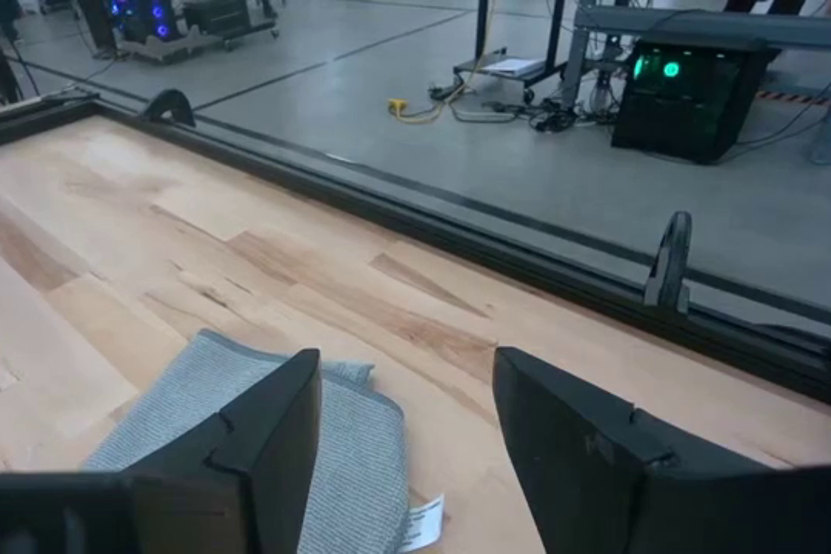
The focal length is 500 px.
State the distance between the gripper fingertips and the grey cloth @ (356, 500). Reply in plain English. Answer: Distance from the claw tips to the grey cloth is estimated at 14.1 centimeters.
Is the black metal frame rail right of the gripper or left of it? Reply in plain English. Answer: Relative to the end effector, the black metal frame rail falls on the right.
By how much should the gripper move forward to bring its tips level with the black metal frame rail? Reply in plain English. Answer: For the fingertips to be even with the black metal frame rail, the arm must advance 13.9 centimeters.
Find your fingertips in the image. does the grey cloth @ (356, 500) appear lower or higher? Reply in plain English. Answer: In the image, the grey cloth @ (356, 500) appears lower than the fingertips.
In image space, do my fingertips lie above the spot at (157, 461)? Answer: Yes.
